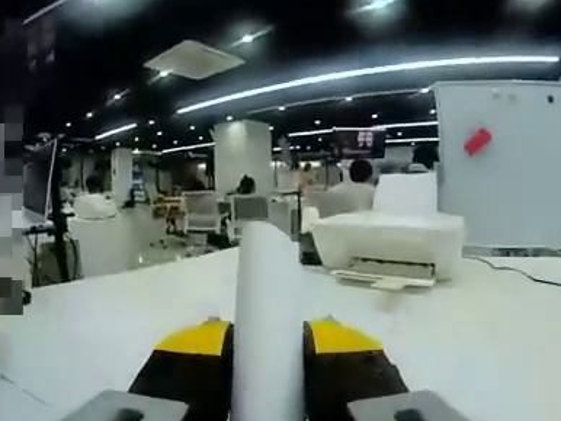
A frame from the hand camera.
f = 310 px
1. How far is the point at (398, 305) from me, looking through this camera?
approx. 23.2in
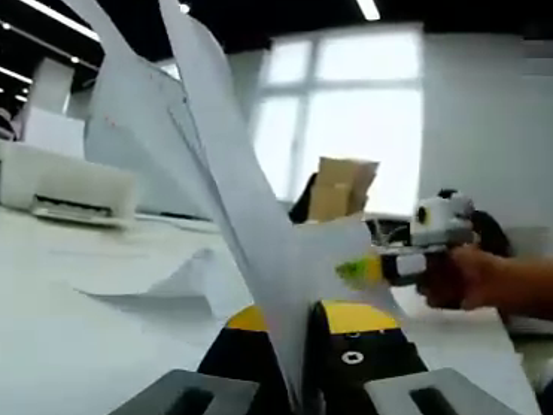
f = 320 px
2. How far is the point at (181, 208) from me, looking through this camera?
approx. 58.0in
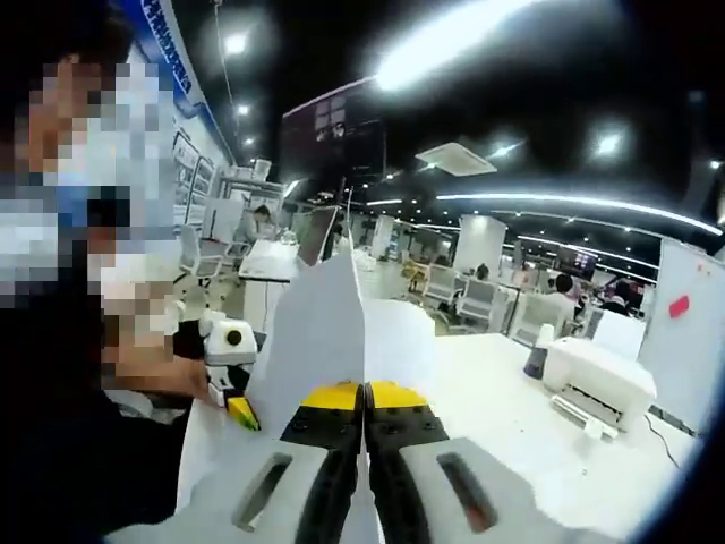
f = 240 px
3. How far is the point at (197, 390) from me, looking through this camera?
approx. 11.2in
